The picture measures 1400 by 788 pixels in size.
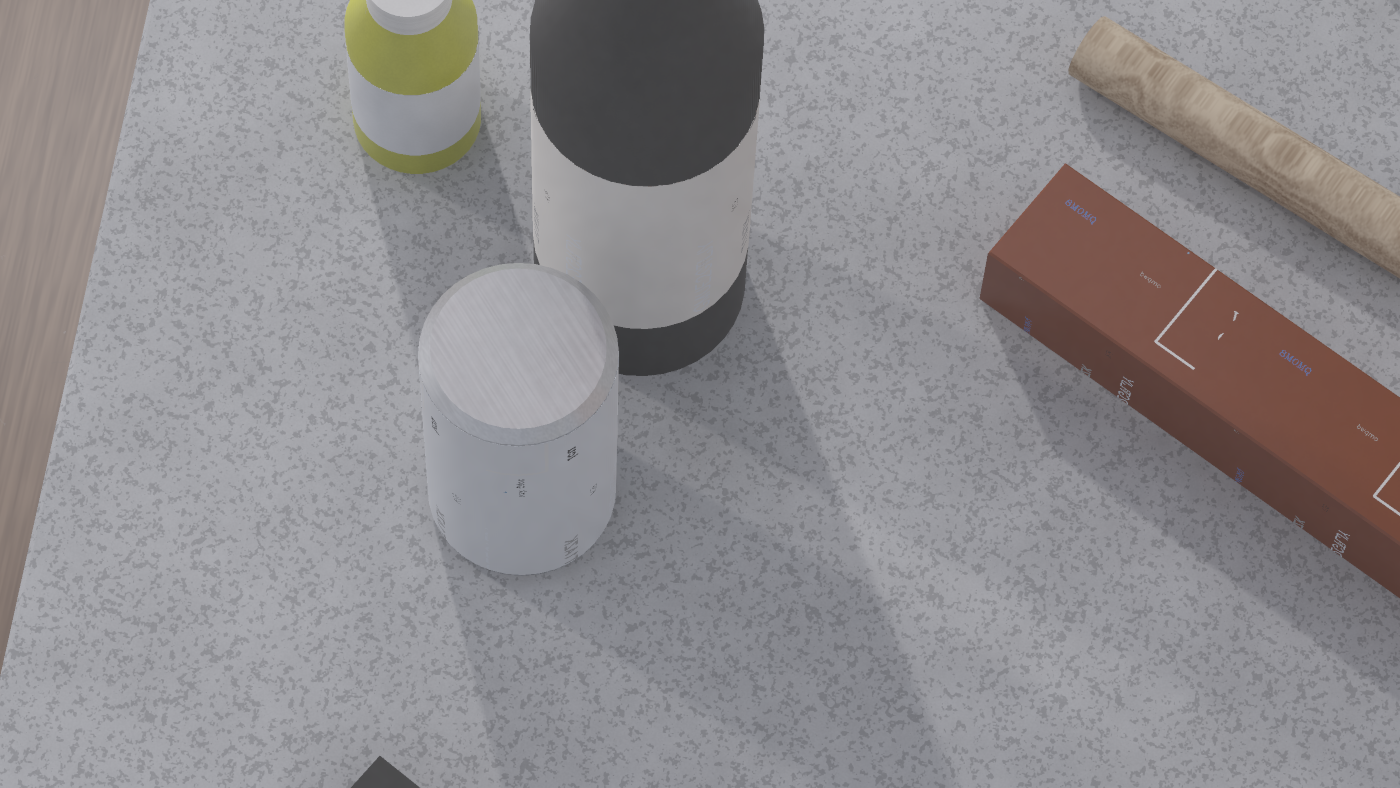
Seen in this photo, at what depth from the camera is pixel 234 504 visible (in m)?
1.637

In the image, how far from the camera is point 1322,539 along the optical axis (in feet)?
5.372

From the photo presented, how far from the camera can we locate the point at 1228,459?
163.9 cm

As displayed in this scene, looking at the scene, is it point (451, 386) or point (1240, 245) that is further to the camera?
point (1240, 245)

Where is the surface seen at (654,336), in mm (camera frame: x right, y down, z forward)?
(-16, -20, 1631)

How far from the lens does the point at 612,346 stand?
1.533 m

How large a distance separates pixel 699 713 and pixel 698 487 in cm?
8.5

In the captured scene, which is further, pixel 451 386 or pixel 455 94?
pixel 455 94

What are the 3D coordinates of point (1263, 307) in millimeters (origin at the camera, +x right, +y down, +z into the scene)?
(198, -30, 1635)

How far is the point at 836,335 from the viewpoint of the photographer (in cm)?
166.9

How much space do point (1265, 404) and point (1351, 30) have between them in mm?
180

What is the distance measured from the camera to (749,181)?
1.577 metres

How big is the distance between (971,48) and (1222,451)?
0.188 meters

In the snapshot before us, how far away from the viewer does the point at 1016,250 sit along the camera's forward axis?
1642 millimetres

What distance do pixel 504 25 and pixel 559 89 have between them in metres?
0.229

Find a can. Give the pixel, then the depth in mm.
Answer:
(520, 417), 1520 mm

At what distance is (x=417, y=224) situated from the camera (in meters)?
1.683
